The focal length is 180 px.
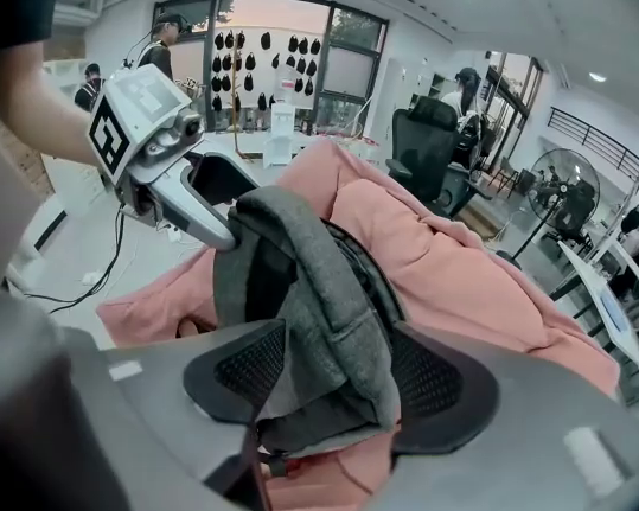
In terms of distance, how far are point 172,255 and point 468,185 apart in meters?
2.125

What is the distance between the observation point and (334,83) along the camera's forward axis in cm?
212.8

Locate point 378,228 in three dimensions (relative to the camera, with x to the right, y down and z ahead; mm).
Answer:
(83, -38, 240)

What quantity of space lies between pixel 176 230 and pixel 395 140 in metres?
1.818

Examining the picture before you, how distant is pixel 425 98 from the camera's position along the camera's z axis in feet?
2.487

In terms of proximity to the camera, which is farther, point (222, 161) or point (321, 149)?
point (321, 149)

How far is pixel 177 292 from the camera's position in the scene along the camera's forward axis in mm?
348

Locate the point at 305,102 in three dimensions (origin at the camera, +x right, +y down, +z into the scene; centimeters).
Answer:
(-28.3, -245.9, 230.3)

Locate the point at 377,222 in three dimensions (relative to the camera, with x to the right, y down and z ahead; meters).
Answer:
(0.083, -0.047, 0.244)

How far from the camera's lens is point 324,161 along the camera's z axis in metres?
0.328

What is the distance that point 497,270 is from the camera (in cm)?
15.9

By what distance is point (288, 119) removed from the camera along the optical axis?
6.540ft

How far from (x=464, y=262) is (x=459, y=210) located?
3.757 feet

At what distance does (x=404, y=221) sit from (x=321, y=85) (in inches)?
127.90

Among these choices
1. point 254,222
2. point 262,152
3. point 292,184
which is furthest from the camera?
point 262,152

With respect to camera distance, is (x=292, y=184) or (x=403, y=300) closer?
(x=403, y=300)

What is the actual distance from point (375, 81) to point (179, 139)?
3.604 metres

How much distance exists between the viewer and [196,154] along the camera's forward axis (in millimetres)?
160

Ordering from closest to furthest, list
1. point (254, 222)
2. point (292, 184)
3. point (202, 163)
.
point (254, 222) → point (202, 163) → point (292, 184)

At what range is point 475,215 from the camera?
1.889 metres

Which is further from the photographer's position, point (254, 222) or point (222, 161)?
point (222, 161)

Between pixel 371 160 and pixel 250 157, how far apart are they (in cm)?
192.9

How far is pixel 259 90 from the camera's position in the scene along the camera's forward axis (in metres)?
2.044
